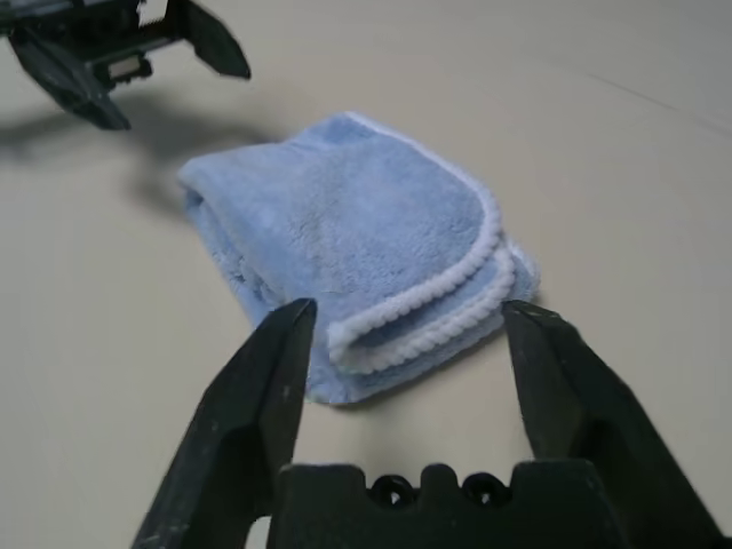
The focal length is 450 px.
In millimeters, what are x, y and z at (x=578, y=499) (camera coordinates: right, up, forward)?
(29, -30, 61)

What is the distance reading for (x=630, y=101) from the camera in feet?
1.272

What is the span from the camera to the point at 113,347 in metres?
0.204

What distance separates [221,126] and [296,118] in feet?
0.192

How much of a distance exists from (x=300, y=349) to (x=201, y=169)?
0.160m

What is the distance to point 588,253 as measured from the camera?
249mm

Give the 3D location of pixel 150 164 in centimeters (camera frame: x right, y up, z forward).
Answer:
(-14.6, 7.8, 31.1)

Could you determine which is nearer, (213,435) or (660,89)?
(213,435)

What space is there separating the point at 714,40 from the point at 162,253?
0.622 metres

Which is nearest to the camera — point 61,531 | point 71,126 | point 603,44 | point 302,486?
point 302,486

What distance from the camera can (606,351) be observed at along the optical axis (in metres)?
0.204

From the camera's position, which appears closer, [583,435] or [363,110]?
[583,435]

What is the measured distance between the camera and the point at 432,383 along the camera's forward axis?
0.192 metres

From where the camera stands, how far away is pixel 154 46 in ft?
0.894

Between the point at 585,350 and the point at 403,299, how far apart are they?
0.297ft

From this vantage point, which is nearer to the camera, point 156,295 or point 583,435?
point 583,435

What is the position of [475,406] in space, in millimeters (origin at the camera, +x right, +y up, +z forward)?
(47, -54, 185)

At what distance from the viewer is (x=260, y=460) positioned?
79 millimetres

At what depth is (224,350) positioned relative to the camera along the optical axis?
0.204 metres

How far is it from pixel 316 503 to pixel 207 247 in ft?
0.692

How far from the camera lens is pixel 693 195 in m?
0.290

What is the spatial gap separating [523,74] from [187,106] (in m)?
0.305

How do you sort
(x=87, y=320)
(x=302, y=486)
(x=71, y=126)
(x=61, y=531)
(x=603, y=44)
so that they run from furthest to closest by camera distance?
(x=603, y=44) → (x=71, y=126) → (x=87, y=320) → (x=61, y=531) → (x=302, y=486)
